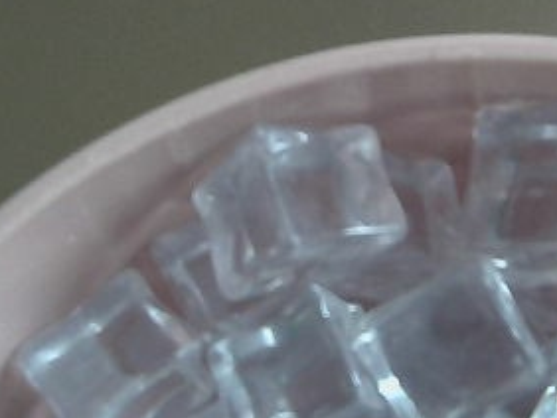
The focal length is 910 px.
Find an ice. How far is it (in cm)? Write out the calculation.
Location: (117, 369)
Edge pixels: (58, 417), (182, 323)
Span in the image = √((182 − 58)² + (417 − 323)²) = 156 px
Real span ≈ 2.5 cm
Depth = focal length × real span / span in the image = 910 × 2.5 / 156 = 14.6 cm
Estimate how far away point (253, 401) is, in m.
0.151
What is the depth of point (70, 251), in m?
0.136
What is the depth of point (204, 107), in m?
0.120
